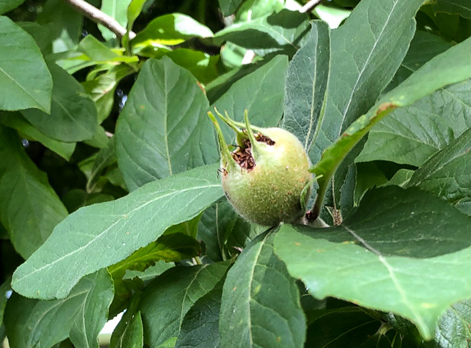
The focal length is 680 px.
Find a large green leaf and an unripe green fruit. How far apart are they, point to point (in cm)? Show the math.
Large green leaf: at (114, 232), depth ~ 25.1 cm
Unripe green fruit: at (265, 174), depth ~ 22.1 cm
Difference in the image plane ~ 5.8 cm
Depth difference = 25.1 - 22.1 = 3.0 cm
Distance = sqrt(difference in the image plane**2 + depth difference**2) = sqrt(5.8**2 + 3.0**2) = 6.5 cm
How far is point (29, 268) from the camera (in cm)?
26.1
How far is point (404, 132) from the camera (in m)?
0.315
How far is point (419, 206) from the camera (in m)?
0.215
